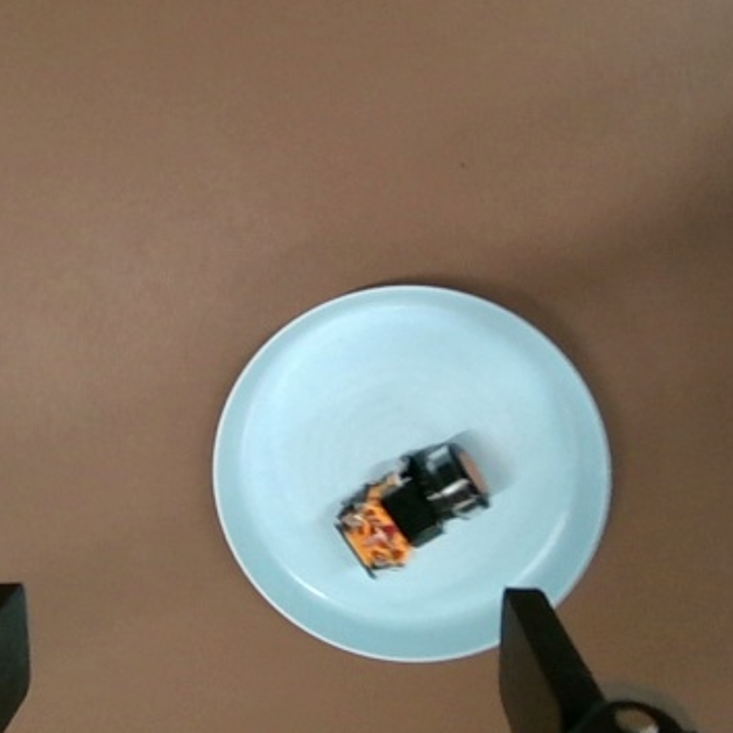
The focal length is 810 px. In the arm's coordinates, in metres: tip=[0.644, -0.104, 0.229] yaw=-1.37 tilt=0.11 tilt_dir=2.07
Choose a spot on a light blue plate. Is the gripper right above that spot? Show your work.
Light blue plate: pixel (384, 371)
Going straight down, the gripper lands at: (346, 398)
Error right in the image: about 0.019 m
Error up in the image: about 0.012 m
Image right, in the arm's axes = (cos(yaw), sin(yaw)) = (cos(-1.37), sin(-1.37)) = (0.199, -0.980)
Image up, in the arm's axes = (-sin(yaw), cos(yaw)) = (0.980, 0.199)
Move = error right * image right + error up * image up = 0.019 * (0.199, -0.980) + 0.012 * (0.980, 0.199) = (0.016, -0.016) m
Target = tip + move = (0.644, -0.104) + (0.016, -0.016) = (0.660, -0.120) m
Length of the move = sqrt(0.016^2 + (-0.016)^2) = 0.023 m
Lined up (within 0.02 m)? 0.023 >= 0.02, so no
